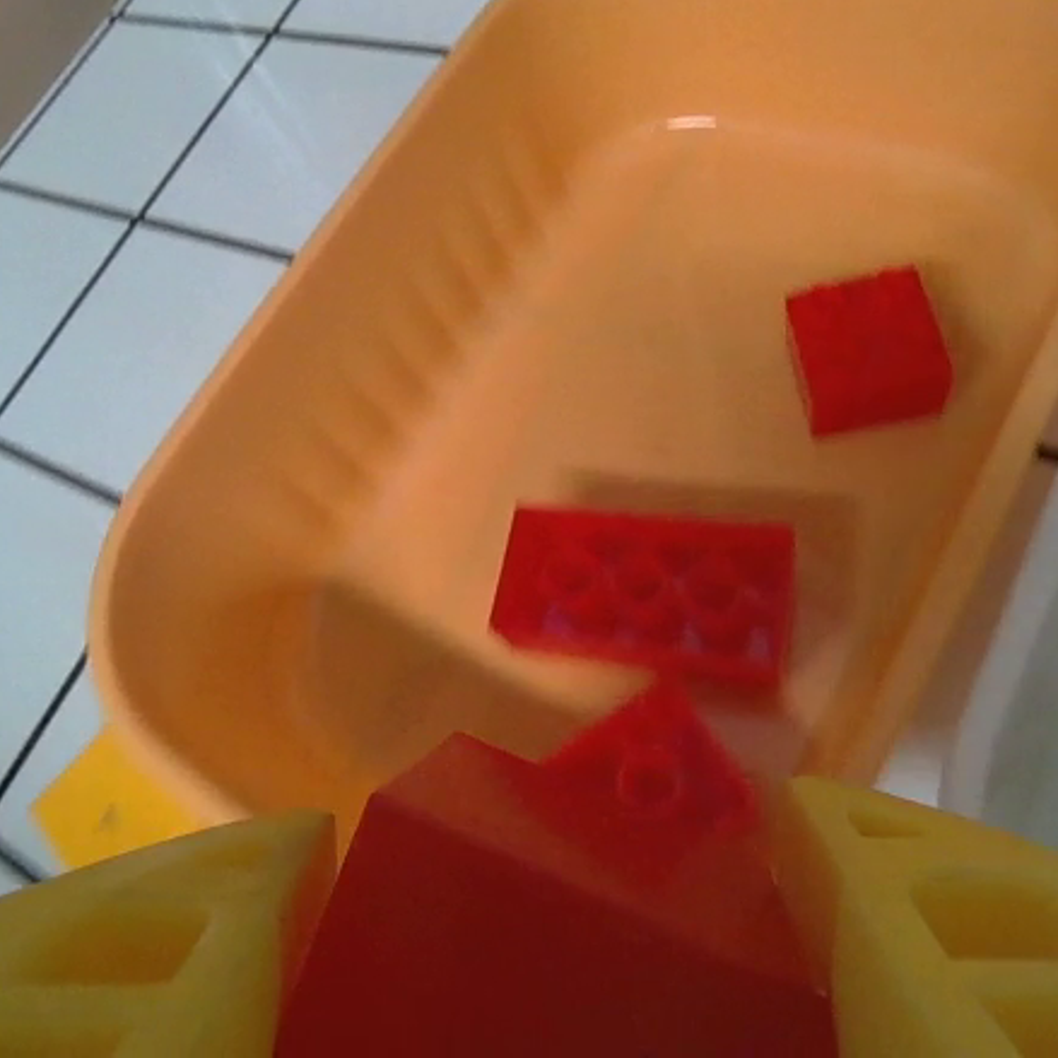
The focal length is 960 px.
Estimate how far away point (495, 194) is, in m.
0.267
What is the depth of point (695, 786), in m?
0.185
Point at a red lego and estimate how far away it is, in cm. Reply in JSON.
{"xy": [868, 348], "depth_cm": 22.2}
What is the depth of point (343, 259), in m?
0.234
